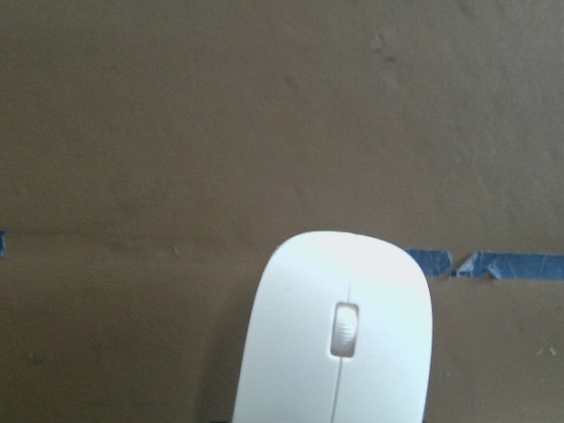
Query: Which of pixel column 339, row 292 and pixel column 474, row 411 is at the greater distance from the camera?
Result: pixel column 474, row 411
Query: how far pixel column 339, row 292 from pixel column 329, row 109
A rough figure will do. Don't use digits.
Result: sixty-eight millimetres
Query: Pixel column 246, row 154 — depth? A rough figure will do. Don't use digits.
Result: one hundred fifty-three millimetres
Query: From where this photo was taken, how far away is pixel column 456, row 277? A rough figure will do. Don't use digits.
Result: one hundred sixty-one millimetres
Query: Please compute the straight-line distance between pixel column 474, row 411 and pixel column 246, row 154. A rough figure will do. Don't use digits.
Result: one hundred thirty-five millimetres
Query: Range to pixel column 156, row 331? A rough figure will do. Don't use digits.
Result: one hundred fifty-nine millimetres
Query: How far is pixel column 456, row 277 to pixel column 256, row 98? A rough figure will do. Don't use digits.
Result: one hundred one millimetres
